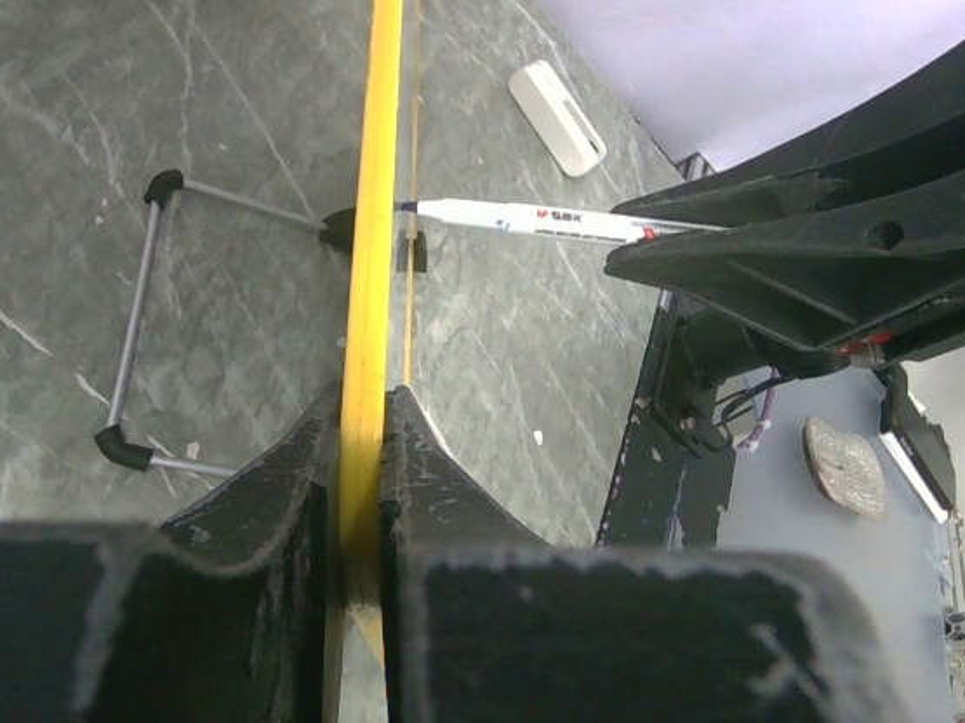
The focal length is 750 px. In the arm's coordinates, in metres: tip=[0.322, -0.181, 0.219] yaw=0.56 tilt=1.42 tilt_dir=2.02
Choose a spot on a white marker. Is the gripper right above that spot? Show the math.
White marker: at (559, 223)
Where the gripper would land: (70, 556)
Gap right in the image ~ 0.079 m
Gap up in the image ~ 0.084 m
Image right, in the arm's axes = (cos(yaw), sin(yaw)) = (cos(0.56), sin(0.56)) = (0.847, 0.531)
Image up, in the arm's axes = (-sin(yaw), cos(yaw)) = (-0.531, 0.847)
Move = gap right * image right + gap up * image up = 0.079 * (0.847, 0.531) + 0.084 * (-0.531, 0.847) = (0.022, 0.113) m
Goal = tip + move = (0.322, -0.181) + (0.022, 0.113) = (0.344, -0.068) m
Length of the move = sqrt(0.022**2 + 0.113**2) = 0.115 m
Lined up (within 0.02 m)? 0.115 >= 0.02, so no
